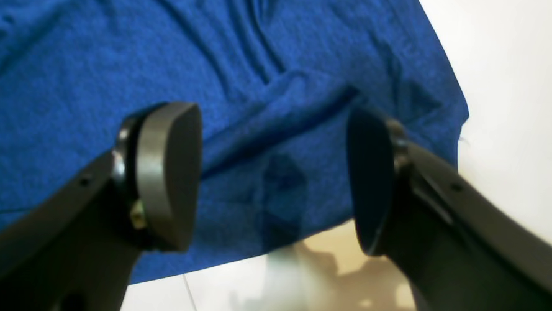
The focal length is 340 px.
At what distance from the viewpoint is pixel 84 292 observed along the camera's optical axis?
0.069 m

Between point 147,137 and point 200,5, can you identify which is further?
point 200,5

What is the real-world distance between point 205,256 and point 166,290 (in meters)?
0.039

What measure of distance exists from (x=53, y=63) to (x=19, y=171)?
0.081 m

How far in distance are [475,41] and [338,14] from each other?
0.073 m

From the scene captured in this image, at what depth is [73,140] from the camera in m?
0.229

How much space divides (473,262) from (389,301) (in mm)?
149

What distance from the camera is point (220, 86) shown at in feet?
0.671

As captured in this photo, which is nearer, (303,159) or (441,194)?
(441,194)

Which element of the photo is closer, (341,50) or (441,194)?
(441,194)

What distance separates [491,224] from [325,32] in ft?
0.491

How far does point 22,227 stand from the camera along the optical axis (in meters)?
0.064

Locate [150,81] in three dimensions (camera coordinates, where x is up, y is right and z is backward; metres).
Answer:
(0.047, -0.080, -0.215)

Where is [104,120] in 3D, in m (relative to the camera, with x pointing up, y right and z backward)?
(0.023, -0.114, -0.223)

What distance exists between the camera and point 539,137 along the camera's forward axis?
6.92 inches

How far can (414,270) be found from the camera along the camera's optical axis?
83mm

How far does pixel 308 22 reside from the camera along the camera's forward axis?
0.627 feet

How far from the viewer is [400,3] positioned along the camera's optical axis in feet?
0.594

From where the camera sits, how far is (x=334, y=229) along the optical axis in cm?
19.8

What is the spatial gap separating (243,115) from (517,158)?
148mm

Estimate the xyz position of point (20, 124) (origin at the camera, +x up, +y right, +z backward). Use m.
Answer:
(0.022, -0.181, -0.237)
